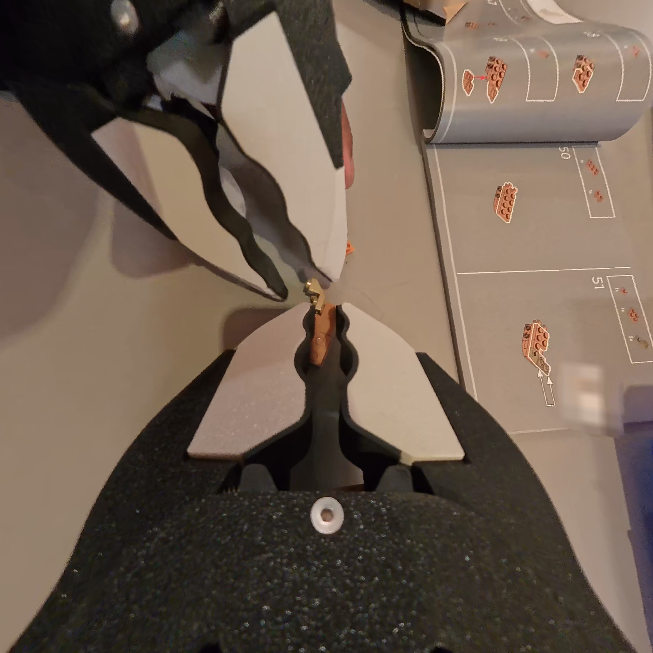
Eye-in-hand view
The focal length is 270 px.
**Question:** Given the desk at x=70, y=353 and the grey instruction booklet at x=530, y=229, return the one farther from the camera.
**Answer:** the grey instruction booklet

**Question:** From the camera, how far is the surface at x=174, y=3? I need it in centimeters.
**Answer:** about 6.8cm

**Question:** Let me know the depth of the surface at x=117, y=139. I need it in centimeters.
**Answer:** about 9.0cm

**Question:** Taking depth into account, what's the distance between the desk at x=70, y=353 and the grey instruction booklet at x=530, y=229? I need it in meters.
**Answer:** about 0.279m

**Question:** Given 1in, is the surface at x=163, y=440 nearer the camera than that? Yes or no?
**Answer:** no

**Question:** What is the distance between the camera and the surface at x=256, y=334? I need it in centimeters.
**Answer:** about 10.3cm

